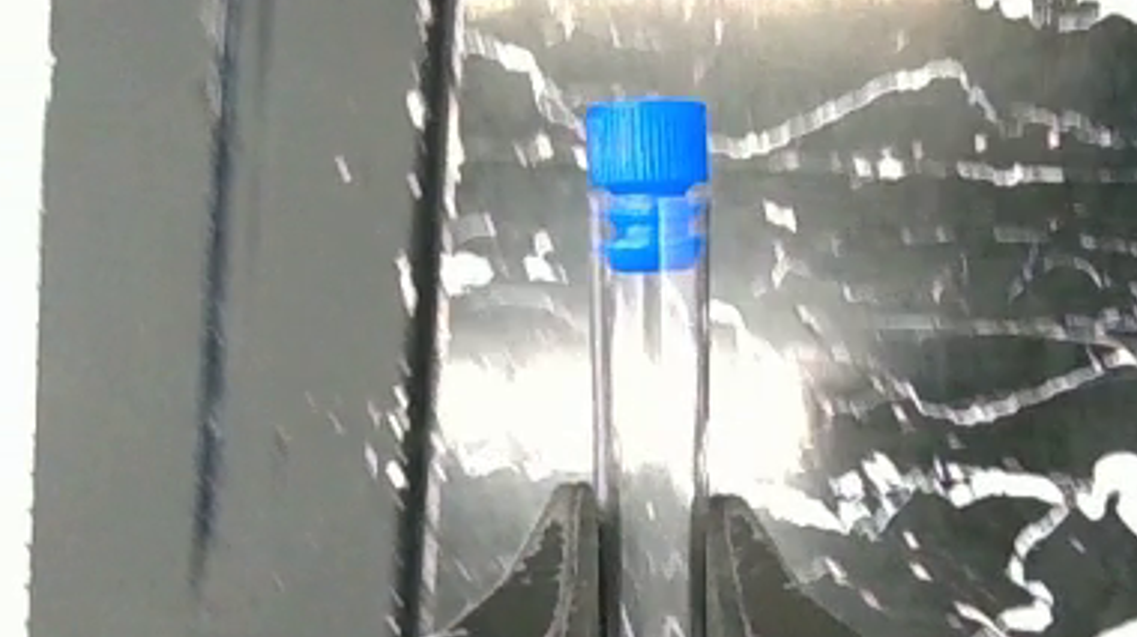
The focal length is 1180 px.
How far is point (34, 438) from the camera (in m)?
0.344
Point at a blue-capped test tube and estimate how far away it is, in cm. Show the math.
Pixel: (647, 145)
Endpoints: (596, 475), (704, 475)
Apparent size = 704 - 596 = 108 px
Real size: about 1.1 cm
Depth = focal length * real size / apparent size = 1180 * 1.1 / 108 = 12.0 cm
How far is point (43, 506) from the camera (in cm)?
34.4
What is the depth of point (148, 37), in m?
0.334
